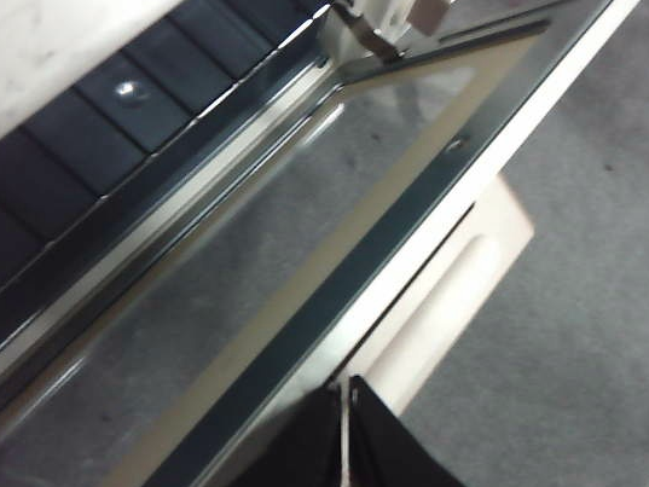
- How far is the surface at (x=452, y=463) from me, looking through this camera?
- 294mm
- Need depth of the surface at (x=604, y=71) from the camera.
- 386mm
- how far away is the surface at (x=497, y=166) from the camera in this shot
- 128mm
